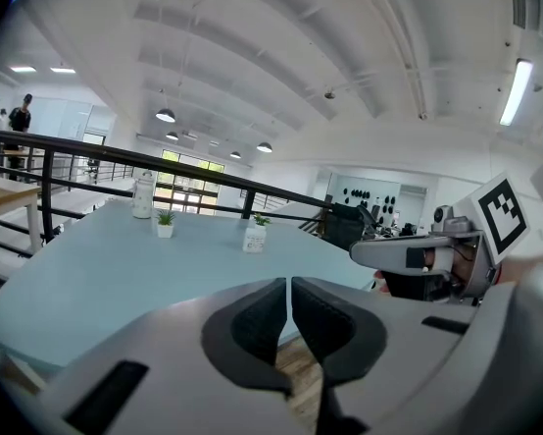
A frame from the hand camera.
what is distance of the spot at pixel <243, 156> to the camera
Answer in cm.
682.6 centimetres
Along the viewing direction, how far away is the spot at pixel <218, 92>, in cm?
345.0 centimetres
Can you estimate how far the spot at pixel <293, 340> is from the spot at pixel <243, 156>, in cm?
745.5 centimetres
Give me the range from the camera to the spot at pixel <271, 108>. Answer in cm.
401.7 centimetres
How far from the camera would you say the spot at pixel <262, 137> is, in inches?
227.9 inches
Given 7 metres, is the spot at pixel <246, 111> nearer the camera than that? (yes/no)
Yes
